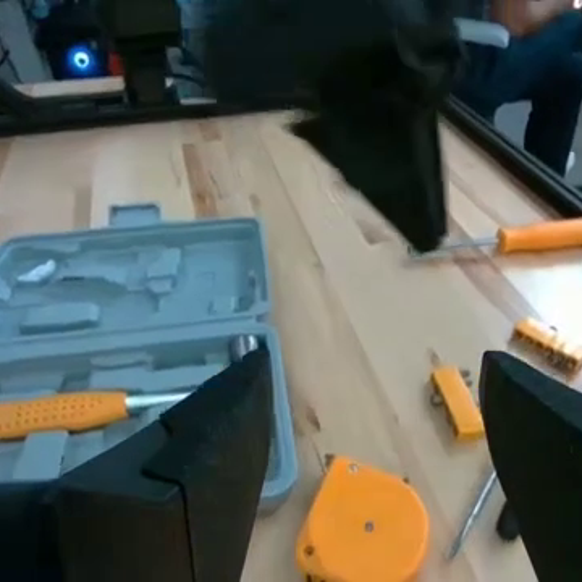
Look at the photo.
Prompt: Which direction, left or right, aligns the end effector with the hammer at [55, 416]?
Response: Left for the hammer at [55, 416].

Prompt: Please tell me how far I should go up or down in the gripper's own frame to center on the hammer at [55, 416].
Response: Roughly 11.2 centimeters down.

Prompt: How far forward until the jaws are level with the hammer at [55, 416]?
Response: That'd be 14.8 centimeters.

